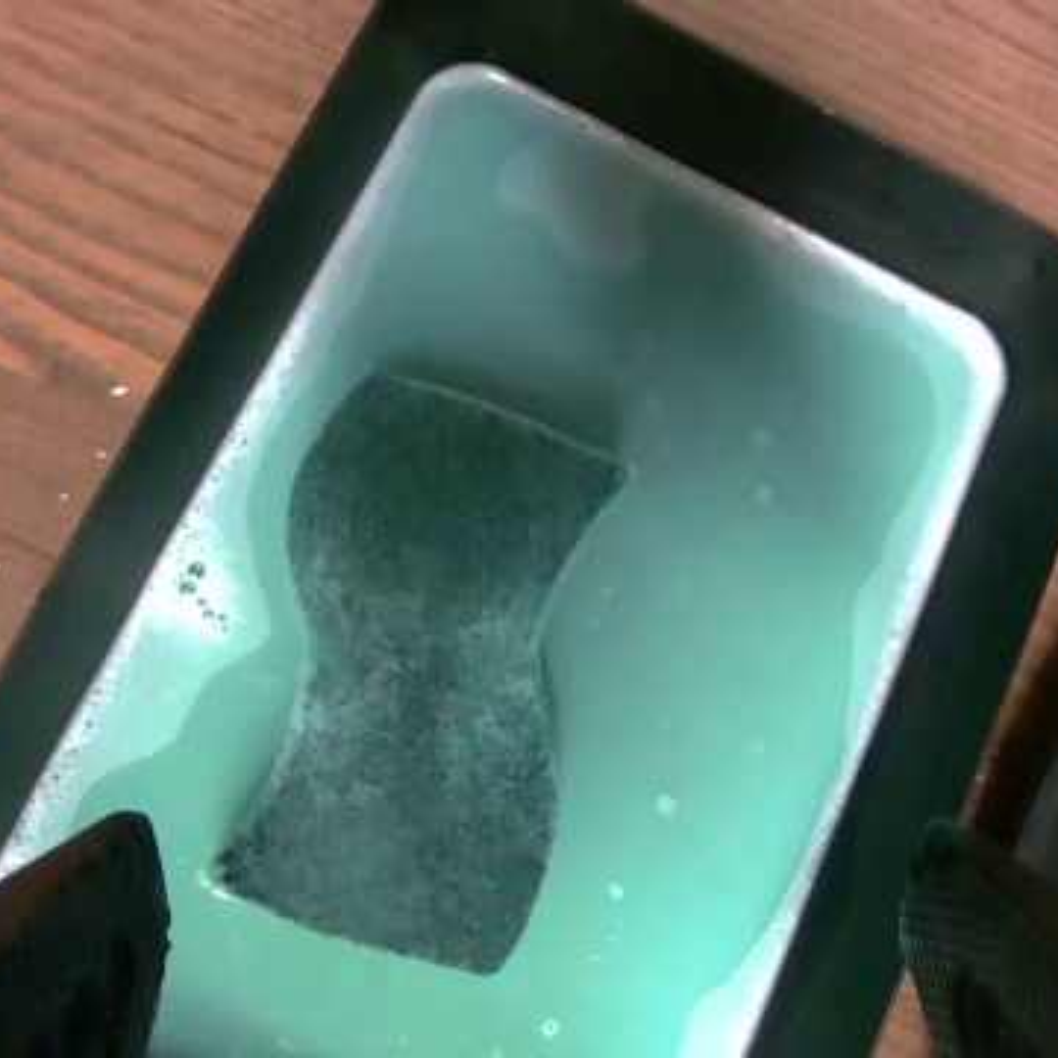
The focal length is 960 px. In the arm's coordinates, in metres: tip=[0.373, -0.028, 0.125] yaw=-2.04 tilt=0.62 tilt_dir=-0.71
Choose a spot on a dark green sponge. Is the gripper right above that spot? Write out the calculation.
Dark green sponge: pixel (389, 850)
Spot straight below the gripper: (449, 766)
Error right in the picture ≈ -0.012 m
Error up in the picture ≈ -0.016 m
Picture right, in the arm's axes = (cos(yaw), sin(yaw)) = (cos(-2.04), sin(-2.04)) = (-0.452, -0.892)
Picture up, in the arm's axes = (-sin(yaw), cos(yaw)) = (0.892, -0.452)
Move = error right × picture right + error up × picture up = -0.012 × (-0.452, -0.892) + (-0.016) × (0.892, -0.452) = (-0.009, 0.018) m
New position = tip + move = (0.373, -0.028) + (-0.009, 0.018) = (0.364, -0.010) m
Distance to move = √((-0.009)² + 0.018²) = 0.02012 m
Lined up (within 0.02 m)? 0.02012 ≥ 0.02, so no
